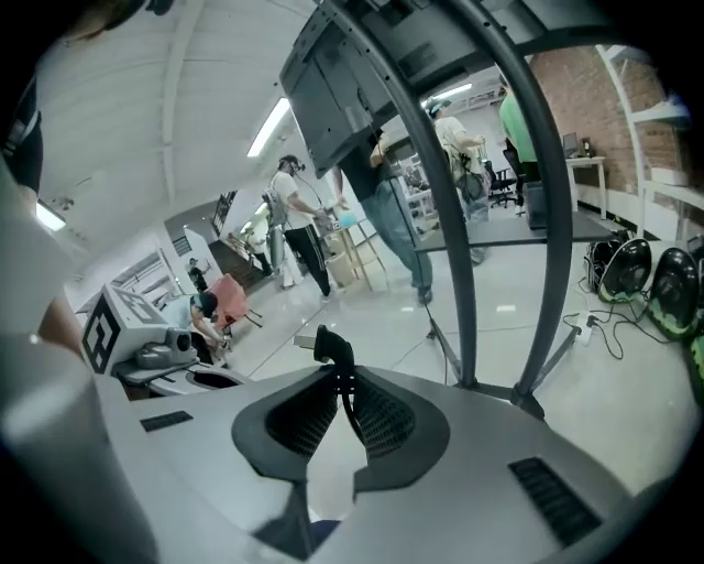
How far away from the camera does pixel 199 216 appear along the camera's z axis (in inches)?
179.76

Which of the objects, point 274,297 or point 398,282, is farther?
point 274,297

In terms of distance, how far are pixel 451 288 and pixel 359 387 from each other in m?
1.403

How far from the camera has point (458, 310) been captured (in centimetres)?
38.3

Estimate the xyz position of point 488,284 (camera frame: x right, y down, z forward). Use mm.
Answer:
(1052, 10, 1053)

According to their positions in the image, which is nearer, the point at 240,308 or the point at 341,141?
the point at 341,141

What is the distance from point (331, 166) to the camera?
61.4 centimetres

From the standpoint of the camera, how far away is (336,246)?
2206 millimetres

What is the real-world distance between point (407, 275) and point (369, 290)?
44.7 cm

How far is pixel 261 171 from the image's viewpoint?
316.0cm

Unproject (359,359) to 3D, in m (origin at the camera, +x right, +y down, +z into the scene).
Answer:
(0.059, 0.478, 0.994)

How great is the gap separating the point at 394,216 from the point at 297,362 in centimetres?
129.7

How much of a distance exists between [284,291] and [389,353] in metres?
2.971

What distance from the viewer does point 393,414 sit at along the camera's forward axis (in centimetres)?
6.5

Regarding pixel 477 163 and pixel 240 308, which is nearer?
pixel 477 163

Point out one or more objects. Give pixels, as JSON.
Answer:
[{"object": "thin black cable", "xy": [348, 404]}]

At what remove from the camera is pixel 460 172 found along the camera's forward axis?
3.766 ft

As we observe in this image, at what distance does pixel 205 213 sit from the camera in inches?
185.42
